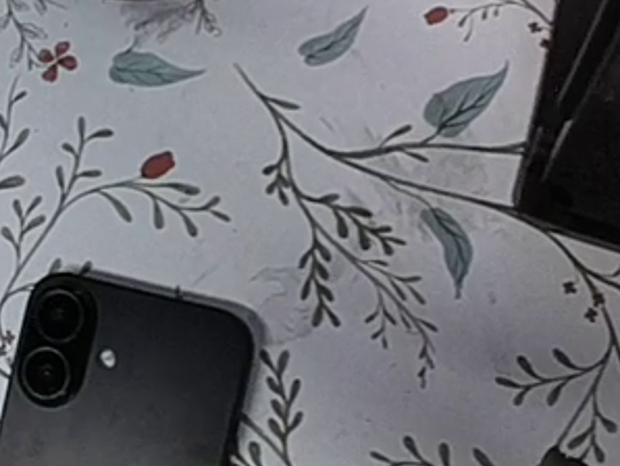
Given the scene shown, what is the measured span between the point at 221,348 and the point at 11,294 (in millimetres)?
72

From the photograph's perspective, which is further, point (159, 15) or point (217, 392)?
point (159, 15)

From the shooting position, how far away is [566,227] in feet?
0.629

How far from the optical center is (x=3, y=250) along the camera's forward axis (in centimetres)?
21.5

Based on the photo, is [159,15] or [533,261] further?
[159,15]

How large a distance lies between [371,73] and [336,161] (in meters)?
0.030

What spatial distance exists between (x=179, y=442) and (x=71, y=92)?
11.8 cm

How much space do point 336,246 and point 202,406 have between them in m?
0.060

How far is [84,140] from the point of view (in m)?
0.219

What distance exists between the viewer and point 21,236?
216mm

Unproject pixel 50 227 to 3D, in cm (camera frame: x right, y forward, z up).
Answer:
(-8.2, 21.5, 0.1)

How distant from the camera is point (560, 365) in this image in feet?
0.647

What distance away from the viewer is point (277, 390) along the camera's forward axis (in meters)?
0.202

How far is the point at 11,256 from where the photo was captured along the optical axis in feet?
0.705

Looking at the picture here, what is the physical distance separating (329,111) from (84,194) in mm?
81

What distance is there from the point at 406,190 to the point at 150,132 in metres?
0.082

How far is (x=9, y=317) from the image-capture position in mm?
212

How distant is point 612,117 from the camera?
151mm

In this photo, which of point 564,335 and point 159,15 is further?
point 159,15

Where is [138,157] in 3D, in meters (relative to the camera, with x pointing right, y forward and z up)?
(-0.054, 0.217, 0.024)

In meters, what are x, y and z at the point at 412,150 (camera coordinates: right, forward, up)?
(0.031, 0.211, 0.024)
